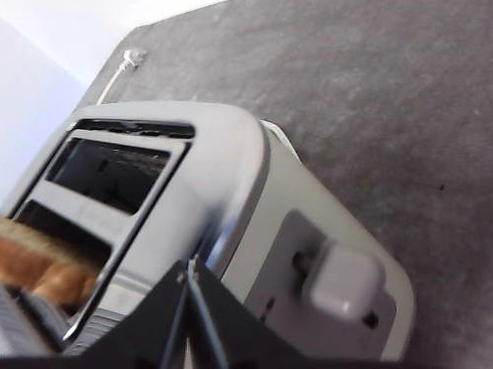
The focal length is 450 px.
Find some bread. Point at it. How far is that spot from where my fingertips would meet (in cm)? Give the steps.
Where the fingertips would meet: pixel (192, 292), depth ≈ 12.3 cm
Bread: pixel (16, 255), depth ≈ 22.0 cm
Forward = object depth - fingertip depth = 22.0 - 12.3 = 9.7 cm
Right of the fingertips ≈ -8.5 cm
Down from the fingertips ≈ 0.5 cm
Total distance = √(forward² + right² + down²) = √(9.7² + (-8.5)² + 0.5²) = 12.9 cm
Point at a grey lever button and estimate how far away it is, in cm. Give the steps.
Pixel: (345, 278)
Edge pixels: (311, 267), (375, 296)
Size in the image = √((375 - 311)² + (296 - 267)²) = 70 px
Physical size ≈ 2.6 cm
Depth = focal length × physical size / size in the image = 450 × 2.6 / 70 = 16.7 cm
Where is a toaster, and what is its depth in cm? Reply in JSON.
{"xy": [195, 154], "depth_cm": 20.0}
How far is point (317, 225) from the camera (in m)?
0.20
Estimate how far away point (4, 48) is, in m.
1.15
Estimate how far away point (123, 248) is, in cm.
19.8
